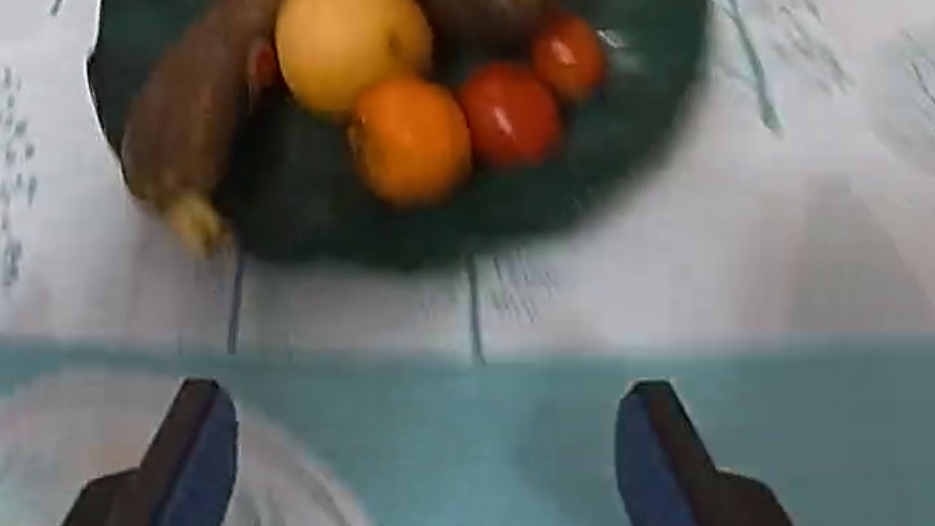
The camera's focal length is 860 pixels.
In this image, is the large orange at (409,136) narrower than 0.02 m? Nope
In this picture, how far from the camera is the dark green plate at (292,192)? 30.0 cm
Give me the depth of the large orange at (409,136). 27.6 cm
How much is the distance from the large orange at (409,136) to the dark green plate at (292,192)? 5.1 cm
